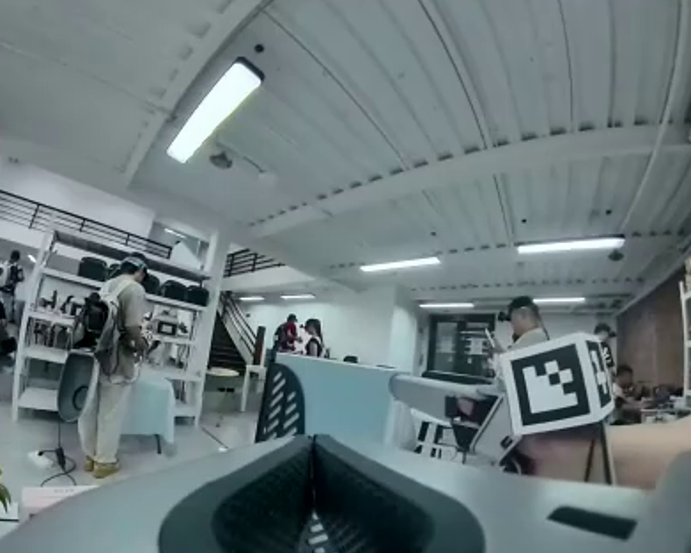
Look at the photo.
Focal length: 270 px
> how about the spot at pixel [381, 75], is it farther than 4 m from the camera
no
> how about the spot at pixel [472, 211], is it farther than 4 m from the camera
no
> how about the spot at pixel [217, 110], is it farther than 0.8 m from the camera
yes
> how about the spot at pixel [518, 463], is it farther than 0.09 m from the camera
yes
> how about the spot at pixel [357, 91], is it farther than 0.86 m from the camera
yes
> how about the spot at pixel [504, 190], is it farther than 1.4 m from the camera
yes
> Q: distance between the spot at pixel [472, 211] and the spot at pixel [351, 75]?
2.08 m
